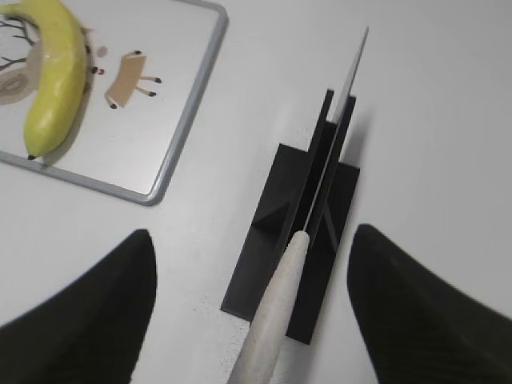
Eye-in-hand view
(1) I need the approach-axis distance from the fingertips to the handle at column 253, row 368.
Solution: 3.1 cm
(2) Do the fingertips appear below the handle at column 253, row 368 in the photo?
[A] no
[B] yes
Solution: [A] no
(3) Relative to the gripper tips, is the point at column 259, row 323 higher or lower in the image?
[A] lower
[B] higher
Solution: [A] lower
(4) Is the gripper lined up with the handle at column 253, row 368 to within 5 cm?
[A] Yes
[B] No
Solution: [B] No
